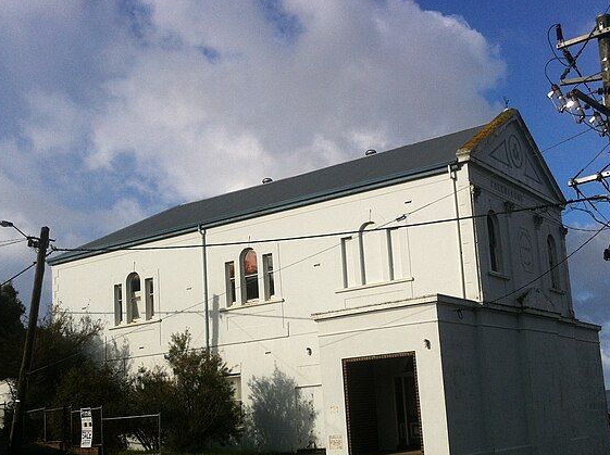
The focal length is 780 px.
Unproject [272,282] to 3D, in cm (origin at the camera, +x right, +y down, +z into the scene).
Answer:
(-115, 197, 2762)

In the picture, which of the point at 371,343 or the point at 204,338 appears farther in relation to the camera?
the point at 204,338

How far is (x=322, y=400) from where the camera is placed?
2392 centimetres

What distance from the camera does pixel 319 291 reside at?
25848 mm

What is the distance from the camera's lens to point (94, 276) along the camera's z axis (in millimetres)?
33857

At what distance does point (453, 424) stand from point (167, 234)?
1535cm

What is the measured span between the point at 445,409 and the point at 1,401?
22091 millimetres

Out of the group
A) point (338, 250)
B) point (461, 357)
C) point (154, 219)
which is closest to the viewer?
point (461, 357)

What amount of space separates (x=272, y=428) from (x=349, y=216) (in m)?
7.70

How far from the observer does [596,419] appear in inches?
1117

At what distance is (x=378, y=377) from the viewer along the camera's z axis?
23919mm

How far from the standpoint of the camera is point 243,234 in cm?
2856

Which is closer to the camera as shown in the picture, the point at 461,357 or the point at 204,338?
the point at 461,357

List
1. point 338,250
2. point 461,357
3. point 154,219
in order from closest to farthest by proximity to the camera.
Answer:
point 461,357
point 338,250
point 154,219

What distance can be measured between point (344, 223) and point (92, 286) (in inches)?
529

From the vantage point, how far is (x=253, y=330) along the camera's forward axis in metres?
27.5

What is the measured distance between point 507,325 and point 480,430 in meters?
3.95

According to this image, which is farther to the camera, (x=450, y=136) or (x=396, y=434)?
(x=450, y=136)

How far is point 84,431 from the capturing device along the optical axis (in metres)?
24.0

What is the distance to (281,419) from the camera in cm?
2623

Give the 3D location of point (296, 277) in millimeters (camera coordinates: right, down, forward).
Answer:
(-294, 1709, 26618)

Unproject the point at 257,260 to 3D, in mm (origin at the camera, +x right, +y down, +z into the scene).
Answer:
(-1713, 1176, 28090)

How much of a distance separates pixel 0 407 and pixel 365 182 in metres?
18.6
